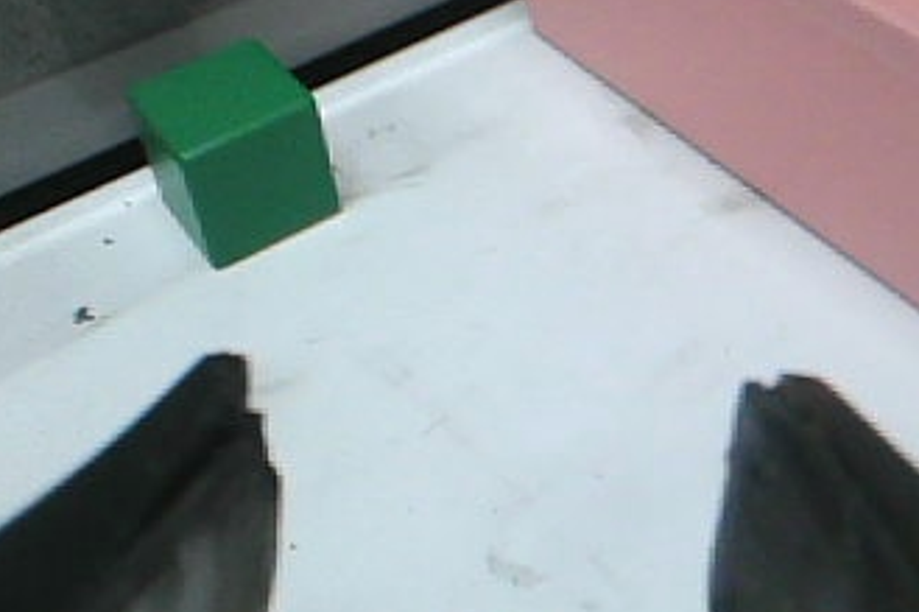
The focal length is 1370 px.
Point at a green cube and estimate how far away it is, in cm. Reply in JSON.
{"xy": [230, 124], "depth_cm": 43.7}
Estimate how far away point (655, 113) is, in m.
0.487
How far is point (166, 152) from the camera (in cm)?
44.1
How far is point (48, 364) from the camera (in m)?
0.429
